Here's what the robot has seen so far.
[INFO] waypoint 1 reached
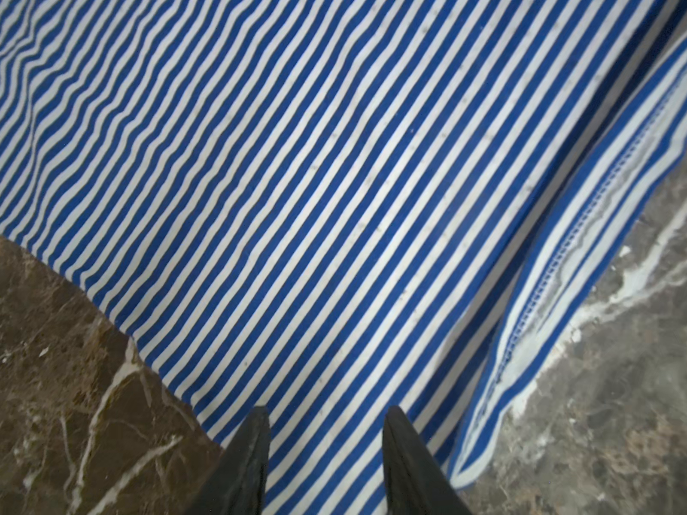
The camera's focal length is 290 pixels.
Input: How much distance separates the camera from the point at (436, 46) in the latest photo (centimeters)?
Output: 14.9 centimetres.
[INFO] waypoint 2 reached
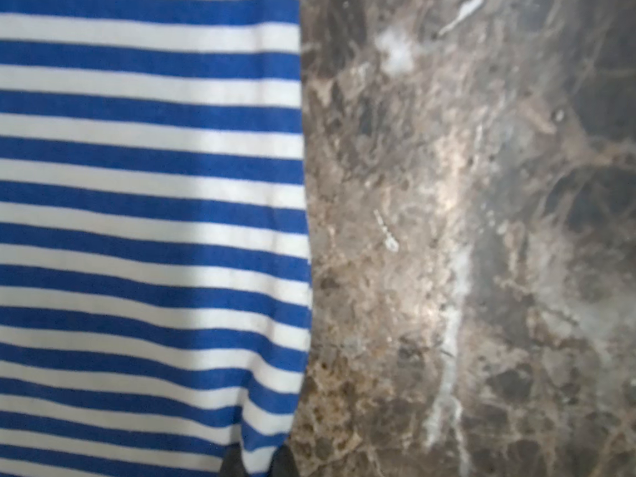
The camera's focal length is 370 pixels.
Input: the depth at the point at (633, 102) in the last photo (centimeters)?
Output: 8.6 centimetres.
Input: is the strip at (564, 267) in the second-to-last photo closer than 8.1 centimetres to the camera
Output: No.
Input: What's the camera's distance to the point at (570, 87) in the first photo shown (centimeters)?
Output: 14.3 centimetres.
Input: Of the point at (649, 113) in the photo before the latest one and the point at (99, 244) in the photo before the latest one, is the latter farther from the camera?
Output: Yes.
